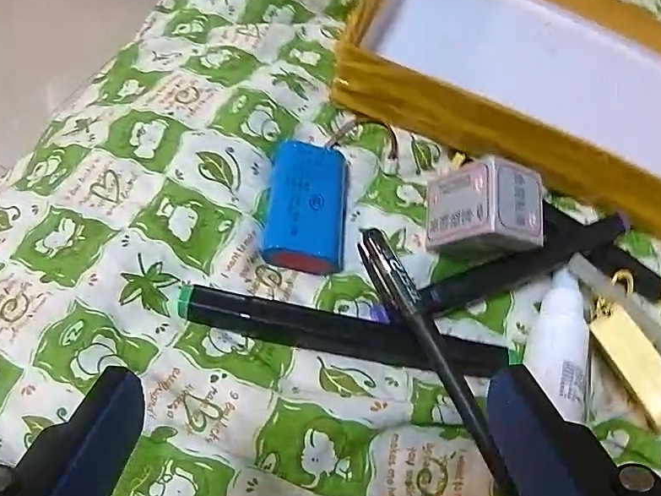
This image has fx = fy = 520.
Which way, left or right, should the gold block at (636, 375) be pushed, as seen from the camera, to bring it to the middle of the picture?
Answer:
Left.
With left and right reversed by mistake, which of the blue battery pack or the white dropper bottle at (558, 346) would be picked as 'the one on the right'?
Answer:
The blue battery pack.
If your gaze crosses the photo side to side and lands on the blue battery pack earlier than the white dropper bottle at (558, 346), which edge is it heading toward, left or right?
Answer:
Right.
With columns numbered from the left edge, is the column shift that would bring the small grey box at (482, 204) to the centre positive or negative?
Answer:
Negative.
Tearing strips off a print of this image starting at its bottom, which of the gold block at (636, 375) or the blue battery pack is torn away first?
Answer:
The gold block.
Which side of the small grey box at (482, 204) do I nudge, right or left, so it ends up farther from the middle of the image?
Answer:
Left.
